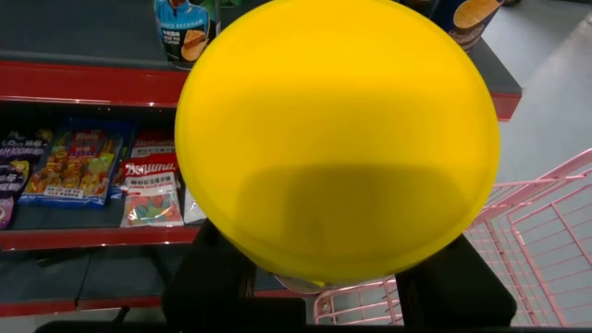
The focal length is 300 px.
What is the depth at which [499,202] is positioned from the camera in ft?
2.291

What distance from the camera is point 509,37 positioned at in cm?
238.7

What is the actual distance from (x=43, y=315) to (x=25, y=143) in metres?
0.592

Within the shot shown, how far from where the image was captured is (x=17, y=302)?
889 millimetres

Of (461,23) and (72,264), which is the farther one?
(72,264)

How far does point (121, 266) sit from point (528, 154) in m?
2.034

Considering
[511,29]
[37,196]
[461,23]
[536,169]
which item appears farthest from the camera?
[511,29]

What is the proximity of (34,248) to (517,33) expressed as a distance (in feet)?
10.375

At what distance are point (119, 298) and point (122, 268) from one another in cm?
8.6

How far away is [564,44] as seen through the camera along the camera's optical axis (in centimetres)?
236.8

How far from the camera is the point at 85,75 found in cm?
32.3

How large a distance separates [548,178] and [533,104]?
5.579 feet

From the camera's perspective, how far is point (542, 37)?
2417 mm

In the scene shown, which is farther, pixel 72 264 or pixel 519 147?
pixel 519 147

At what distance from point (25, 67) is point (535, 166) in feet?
6.865

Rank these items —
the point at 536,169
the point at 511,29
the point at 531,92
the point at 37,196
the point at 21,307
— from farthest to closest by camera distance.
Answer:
the point at 511,29, the point at 531,92, the point at 536,169, the point at 21,307, the point at 37,196

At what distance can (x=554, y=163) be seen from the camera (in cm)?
169.8

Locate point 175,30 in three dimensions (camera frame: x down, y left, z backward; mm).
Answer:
(-136, 120, -301)

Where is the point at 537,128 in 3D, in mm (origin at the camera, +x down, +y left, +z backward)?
(-238, -1447, -1841)

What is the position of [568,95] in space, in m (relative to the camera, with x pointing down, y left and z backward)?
(-0.476, -1.790, -2.027)

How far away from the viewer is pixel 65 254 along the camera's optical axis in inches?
37.58

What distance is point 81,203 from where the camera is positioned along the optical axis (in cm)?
64.2
